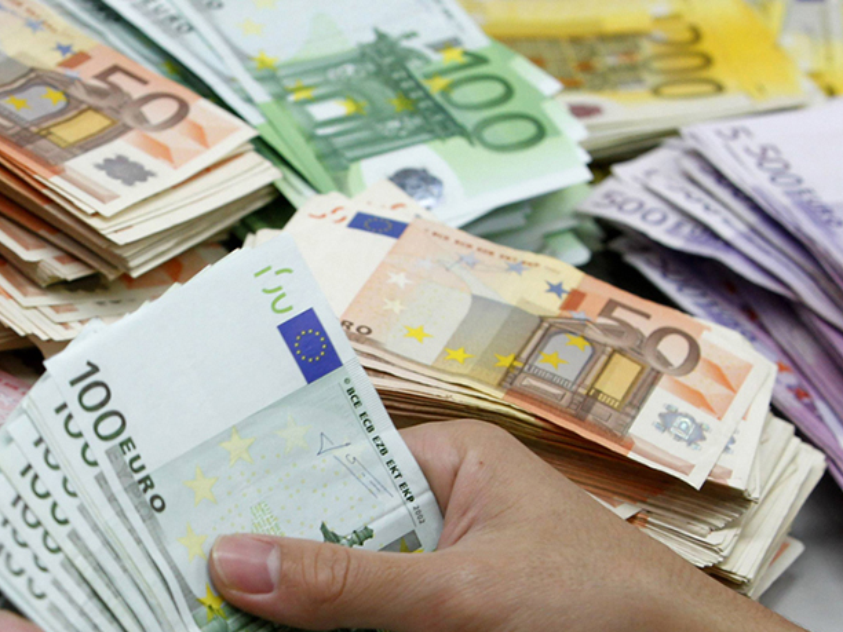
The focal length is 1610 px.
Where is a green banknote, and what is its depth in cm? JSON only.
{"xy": [284, 477], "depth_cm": 37.7}
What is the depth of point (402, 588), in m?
0.359
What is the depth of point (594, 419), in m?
0.447
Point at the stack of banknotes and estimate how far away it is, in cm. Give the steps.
Position in the image: (569, 376)
Edges: (292, 219), (796, 508)
Apparent size = sqrt((796 - 292)^2 + (508 - 219)^2) = 581 px
Real size ≈ 16.7 cm
Depth = focal length * real size / apparent size = 1610 * 16.7 / 581 = 46.3 cm
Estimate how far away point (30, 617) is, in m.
0.335
